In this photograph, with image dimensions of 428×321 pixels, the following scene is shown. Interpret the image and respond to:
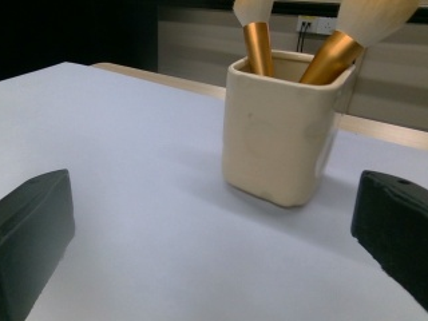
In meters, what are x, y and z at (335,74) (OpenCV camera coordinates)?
(0.091, -0.065, 0.230)

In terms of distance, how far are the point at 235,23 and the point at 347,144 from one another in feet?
4.285

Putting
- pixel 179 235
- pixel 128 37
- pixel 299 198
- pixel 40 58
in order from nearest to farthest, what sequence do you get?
pixel 179 235, pixel 299 198, pixel 40 58, pixel 128 37

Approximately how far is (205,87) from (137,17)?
93.4 centimetres

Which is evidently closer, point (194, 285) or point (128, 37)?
point (194, 285)

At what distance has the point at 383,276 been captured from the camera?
20.2 cm

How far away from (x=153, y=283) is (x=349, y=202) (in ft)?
0.589

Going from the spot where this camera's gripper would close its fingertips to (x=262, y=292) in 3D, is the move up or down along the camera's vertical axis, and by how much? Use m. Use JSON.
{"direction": "down", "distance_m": 0.077}

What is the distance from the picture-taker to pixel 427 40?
1172 mm

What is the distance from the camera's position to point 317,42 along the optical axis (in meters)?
1.328

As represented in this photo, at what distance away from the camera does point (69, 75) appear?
1.776ft

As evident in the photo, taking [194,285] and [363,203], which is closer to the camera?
[363,203]

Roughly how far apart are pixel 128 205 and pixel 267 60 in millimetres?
168

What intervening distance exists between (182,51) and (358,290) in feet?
5.540

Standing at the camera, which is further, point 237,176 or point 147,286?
point 237,176

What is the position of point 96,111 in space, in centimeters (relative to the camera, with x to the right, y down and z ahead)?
(-16.9, -7.1, 40.5)

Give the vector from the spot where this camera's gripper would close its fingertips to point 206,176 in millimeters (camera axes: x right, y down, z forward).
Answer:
(-5, 9, 175)

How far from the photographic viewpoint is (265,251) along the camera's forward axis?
215mm

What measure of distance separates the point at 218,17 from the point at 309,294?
60.59 inches

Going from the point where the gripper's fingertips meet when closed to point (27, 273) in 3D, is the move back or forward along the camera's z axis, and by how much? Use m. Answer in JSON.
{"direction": "back", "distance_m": 0.051}

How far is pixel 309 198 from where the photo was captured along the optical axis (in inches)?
10.00

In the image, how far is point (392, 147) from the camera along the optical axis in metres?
0.347

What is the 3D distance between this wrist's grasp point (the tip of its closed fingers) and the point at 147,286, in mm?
113

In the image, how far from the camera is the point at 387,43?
123.6cm

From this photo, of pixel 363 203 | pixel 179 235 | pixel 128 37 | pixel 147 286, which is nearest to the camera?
pixel 363 203

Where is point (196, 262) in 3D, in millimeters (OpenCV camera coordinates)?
(-13, 72, 203)

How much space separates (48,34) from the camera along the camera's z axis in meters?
1.088
